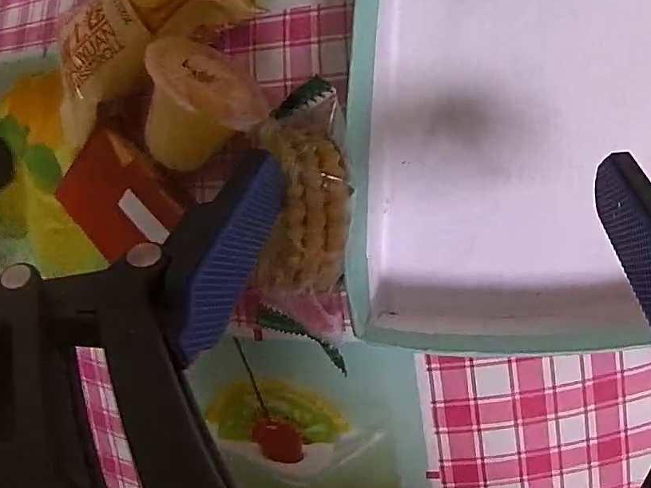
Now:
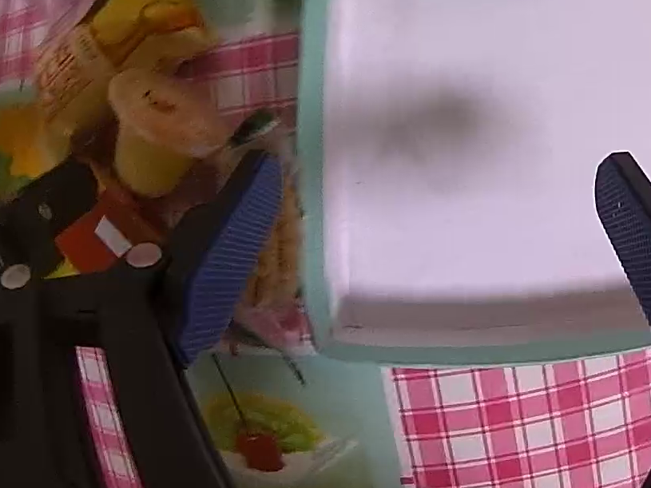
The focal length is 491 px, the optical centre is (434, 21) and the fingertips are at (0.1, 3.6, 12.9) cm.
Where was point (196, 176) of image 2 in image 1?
[231, 151]
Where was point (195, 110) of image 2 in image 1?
[234, 82]
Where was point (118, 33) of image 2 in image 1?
out of view
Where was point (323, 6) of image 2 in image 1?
out of view
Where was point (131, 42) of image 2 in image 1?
[169, 7]
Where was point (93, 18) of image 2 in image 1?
out of view
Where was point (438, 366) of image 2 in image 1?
[475, 355]
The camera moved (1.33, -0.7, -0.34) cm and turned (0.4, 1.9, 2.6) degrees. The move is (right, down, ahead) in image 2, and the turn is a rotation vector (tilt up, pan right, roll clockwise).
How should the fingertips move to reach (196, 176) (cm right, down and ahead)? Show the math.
Same point in image 1: (231, 151)
Lens distortion: too large to triangulate
Estimated depth ≈ 15.6 cm
Right of the camera ≈ -8.6 cm
Down from the camera ≈ 5.6 cm
From the fingertips = (right, down, depth) - fingertips = (-8.6, 5.6, 15.6) - (0.1, 3.6, 12.9) = (-8.7, 2.0, 2.7) cm
Would closing now pinch that exact spot? no
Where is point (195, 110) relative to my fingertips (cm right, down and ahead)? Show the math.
Same point in image 1: (234, 82)
Lens distortion: too large to triangulate
Estimated depth ≈ 16.1 cm
Right of the camera ≈ -8.7 cm
Down from the camera ≈ 3.2 cm
From the fingertips = (right, down, depth) - fingertips = (-8.7, 3.2, 16.1) - (0.1, 3.6, 12.9) = (-8.8, -0.4, 3.2) cm
Would closing now pinch that exact spot? no
